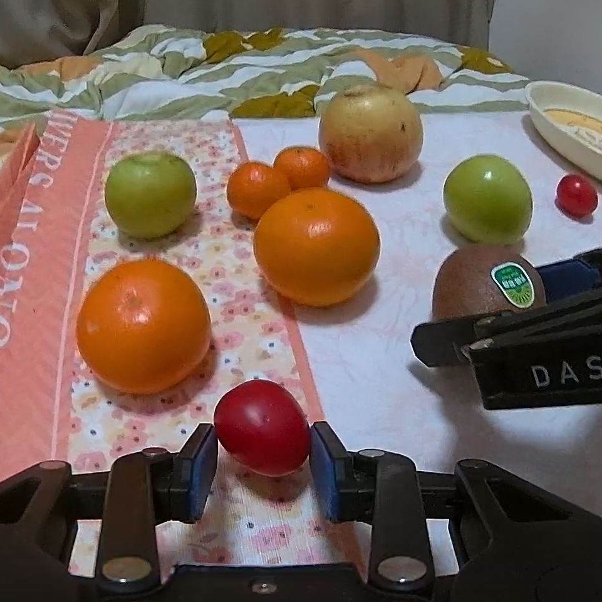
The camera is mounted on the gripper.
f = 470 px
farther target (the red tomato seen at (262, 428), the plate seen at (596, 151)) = the plate
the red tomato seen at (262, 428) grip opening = 3cm
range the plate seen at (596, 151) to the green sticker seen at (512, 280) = 23cm
